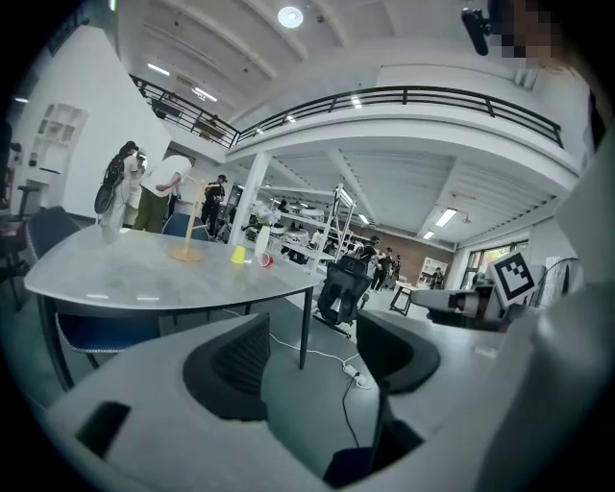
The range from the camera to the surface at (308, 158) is 3.08 m.
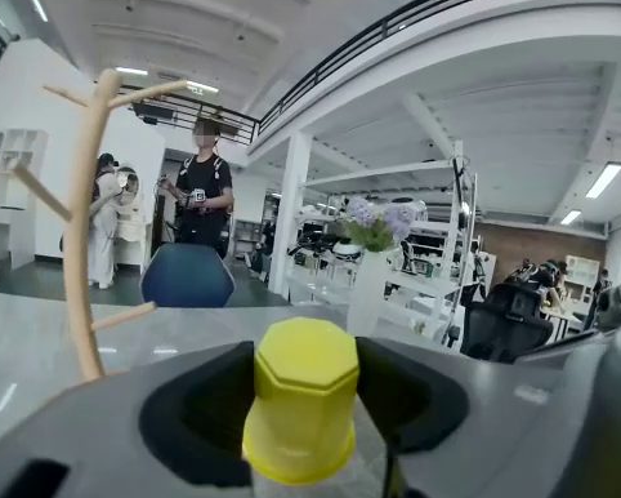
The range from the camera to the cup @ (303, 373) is 0.08 m.
